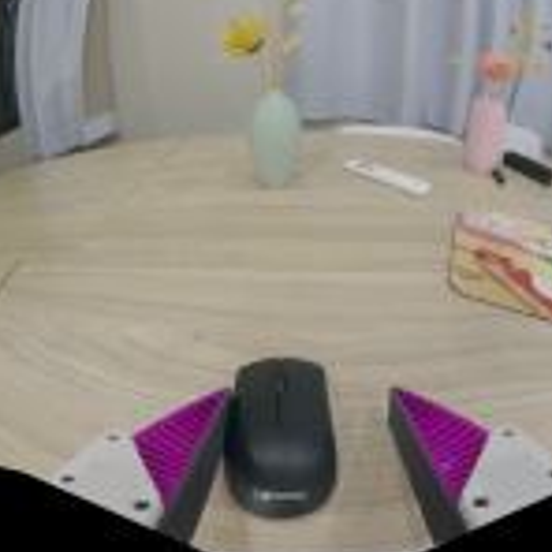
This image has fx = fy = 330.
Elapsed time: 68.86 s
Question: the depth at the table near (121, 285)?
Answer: Approx. 30.3 centimetres

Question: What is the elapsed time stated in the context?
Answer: The elapsed time is 68.86 seconds.

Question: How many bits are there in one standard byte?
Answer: Eight bits

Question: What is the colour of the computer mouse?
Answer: The computer mouse is black.

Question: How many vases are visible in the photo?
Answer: Two vases

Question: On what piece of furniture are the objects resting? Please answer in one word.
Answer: Table

